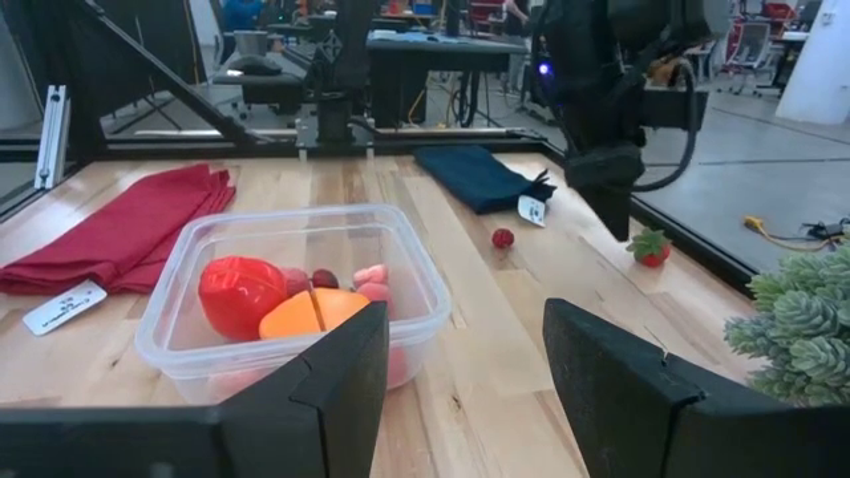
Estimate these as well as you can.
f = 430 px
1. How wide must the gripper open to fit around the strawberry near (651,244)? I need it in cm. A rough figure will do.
around 4 centimetres
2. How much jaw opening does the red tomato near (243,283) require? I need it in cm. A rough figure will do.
around 5 centimetres
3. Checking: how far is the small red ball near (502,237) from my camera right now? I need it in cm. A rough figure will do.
around 46 centimetres
